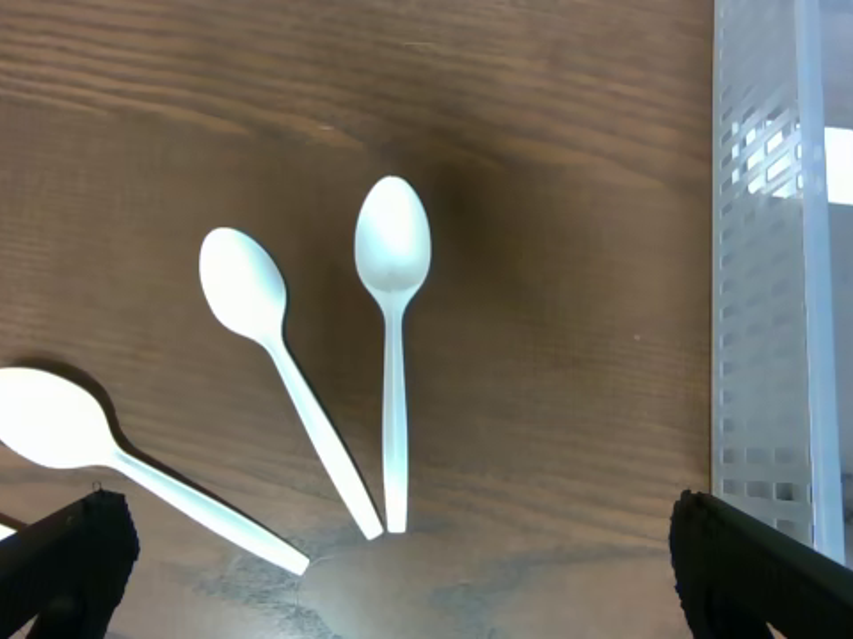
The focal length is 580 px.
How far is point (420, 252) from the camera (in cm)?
28.5
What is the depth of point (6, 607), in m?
0.07
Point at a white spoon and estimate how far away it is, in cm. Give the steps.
Location: (393, 231)
Endpoints: (393, 176), (393, 531)
Size in pixels = 531 - 176 = 355 px
True size ≈ 17.0 cm
Distance from the camera = focal length × true size / size in pixels = 580 × 17.0 / 355 = 27.8 cm
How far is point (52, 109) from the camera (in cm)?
30.4
